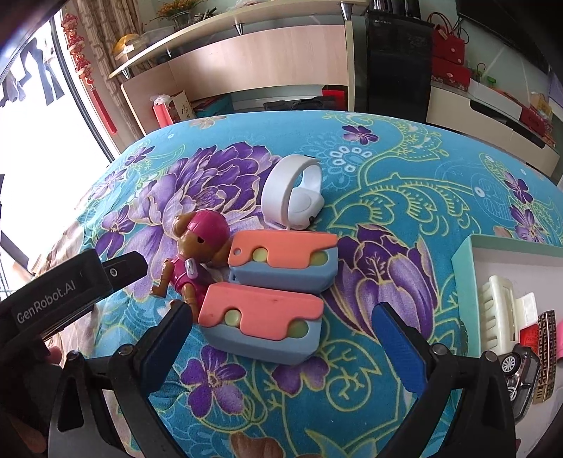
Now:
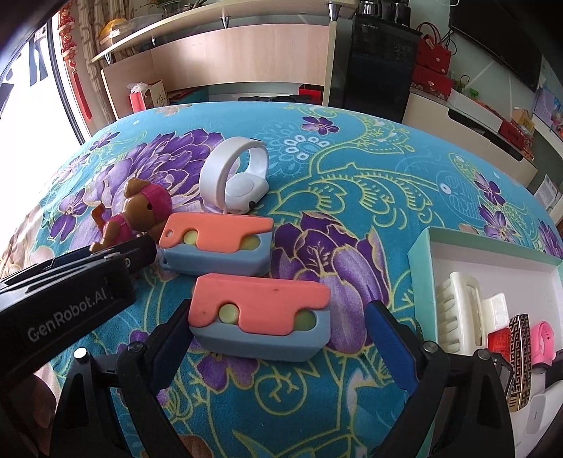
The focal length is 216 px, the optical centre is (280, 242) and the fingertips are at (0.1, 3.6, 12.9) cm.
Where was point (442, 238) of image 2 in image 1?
[482, 243]
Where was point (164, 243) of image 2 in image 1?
[233, 262]
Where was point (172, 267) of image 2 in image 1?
[243, 284]
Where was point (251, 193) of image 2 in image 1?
[310, 208]
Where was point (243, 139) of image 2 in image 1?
[300, 157]
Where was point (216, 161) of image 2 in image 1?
[277, 180]
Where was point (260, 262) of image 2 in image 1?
[329, 276]
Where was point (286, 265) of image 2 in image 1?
[348, 276]
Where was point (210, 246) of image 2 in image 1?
[281, 263]
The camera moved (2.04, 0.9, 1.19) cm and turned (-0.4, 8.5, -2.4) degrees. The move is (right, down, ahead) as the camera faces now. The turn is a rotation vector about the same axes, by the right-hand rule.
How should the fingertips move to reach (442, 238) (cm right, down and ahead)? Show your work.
Same point in image 1: (482, 243)
Lens distortion: too large to triangulate
Depth by eye ≈ 11.5 cm
Right of the camera ≈ 10.9 cm
Down from the camera ≈ -0.3 cm
From the fingertips = (right, down, depth) − fingertips = (10.9, -0.3, 11.5) − (0.1, 3.6, 12.9) = (10.8, -3.9, -1.4) cm
Is that point where the fingertips would close? no
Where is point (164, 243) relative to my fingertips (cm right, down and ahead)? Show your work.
Same point in image 1: (233, 262)
Lens distortion: too large to triangulate
Depth by eye ≈ 11.8 cm
Right of the camera ≈ -7.1 cm
Down from the camera ≈ 0.1 cm
From the fingertips = (right, down, depth) − fingertips = (-7.1, 0.1, 11.8) − (0.1, 3.6, 12.9) = (-7.2, -3.5, -1.1) cm
Is that point where the fingertips would close? no
